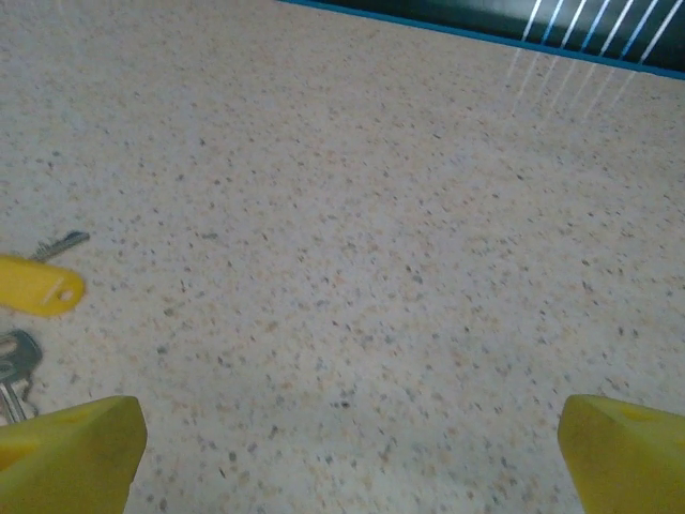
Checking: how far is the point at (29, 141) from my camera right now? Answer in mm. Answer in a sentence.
From the viewpoint of this photo, the point at (29, 141) is 234 millimeters away.
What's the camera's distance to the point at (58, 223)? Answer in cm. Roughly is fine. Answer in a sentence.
In this image, the depth of the point at (58, 223) is roughly 20 centimeters.
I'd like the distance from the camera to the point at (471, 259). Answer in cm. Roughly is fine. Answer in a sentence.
From the viewpoint of this photo, the point at (471, 259) is 21 centimeters away.
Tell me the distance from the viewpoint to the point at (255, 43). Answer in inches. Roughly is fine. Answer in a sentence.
Seen from the camera, the point at (255, 43) lies at a depth of 13 inches.
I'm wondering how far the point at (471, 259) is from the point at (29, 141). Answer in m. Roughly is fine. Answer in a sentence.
Measured in 3D, the distance from the point at (29, 141) to the point at (471, 259) is 0.25 meters.
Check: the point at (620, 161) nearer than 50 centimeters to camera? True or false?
true
